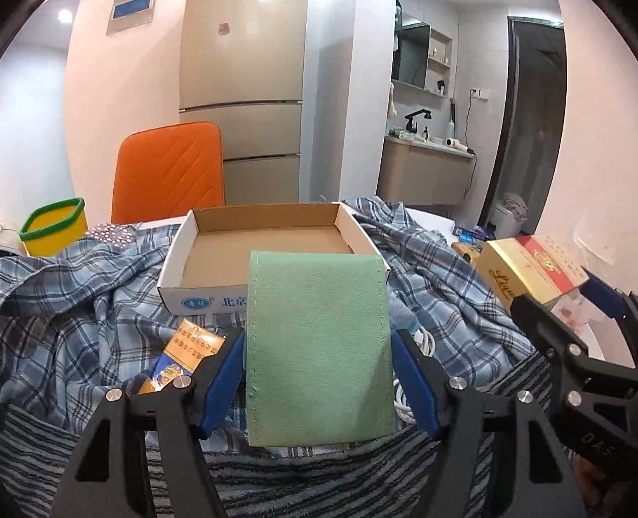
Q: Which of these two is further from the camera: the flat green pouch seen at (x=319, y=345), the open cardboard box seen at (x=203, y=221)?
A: open cardboard box
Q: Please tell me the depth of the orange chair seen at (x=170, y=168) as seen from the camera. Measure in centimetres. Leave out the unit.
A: 55.3
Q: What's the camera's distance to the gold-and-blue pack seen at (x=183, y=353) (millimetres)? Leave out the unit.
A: 154
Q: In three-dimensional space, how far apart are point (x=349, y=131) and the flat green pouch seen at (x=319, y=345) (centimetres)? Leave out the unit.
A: 124.8
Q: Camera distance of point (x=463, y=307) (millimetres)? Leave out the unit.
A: 256
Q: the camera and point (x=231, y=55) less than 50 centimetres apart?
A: No.
